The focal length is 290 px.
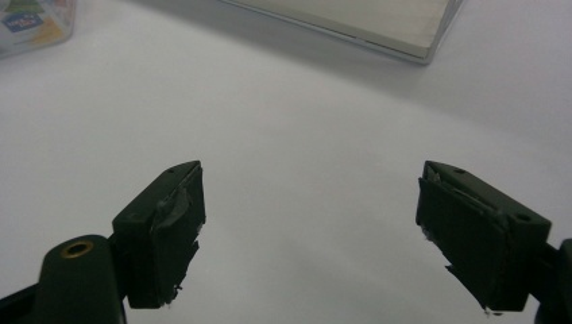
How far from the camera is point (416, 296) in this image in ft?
0.50

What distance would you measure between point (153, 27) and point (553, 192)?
358 millimetres

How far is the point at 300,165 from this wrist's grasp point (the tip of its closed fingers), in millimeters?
88

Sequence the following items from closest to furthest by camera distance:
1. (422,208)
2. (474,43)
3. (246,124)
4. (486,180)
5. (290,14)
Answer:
(422,208) → (486,180) → (246,124) → (474,43) → (290,14)

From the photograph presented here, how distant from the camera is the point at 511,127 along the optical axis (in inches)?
7.92

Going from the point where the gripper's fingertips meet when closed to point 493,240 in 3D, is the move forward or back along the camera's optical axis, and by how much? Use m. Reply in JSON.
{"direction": "back", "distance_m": 0.046}

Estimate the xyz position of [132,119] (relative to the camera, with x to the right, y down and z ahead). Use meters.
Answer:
(-0.123, -0.034, 0.235)

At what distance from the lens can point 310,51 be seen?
10.09 inches

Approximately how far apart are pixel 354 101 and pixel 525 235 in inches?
6.80

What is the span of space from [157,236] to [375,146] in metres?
0.17

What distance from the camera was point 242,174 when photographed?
0.656 feet

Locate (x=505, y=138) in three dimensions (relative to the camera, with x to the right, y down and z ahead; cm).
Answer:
(14.9, -1.6, 19.7)

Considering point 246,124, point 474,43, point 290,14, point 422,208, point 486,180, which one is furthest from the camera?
point 290,14

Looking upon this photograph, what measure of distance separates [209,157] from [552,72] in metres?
0.27

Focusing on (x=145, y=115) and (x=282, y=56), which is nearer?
(x=145, y=115)

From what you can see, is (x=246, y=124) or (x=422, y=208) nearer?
(x=422, y=208)

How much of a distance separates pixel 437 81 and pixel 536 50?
88 mm

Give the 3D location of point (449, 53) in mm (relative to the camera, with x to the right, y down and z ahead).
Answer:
(136, -90, 242)

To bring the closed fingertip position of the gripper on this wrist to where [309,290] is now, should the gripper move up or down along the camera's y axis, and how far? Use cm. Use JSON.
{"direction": "down", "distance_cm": 6.4}

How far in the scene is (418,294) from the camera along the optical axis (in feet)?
0.51

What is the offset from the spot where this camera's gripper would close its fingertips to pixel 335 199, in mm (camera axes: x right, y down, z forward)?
(23, 17, 73)

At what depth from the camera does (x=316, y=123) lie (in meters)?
0.22

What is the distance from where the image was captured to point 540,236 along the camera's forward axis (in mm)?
63

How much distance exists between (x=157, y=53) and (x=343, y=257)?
246mm

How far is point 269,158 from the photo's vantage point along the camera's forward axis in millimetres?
204

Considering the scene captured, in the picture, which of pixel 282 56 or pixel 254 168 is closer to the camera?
pixel 254 168

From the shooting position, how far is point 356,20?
0.826 feet
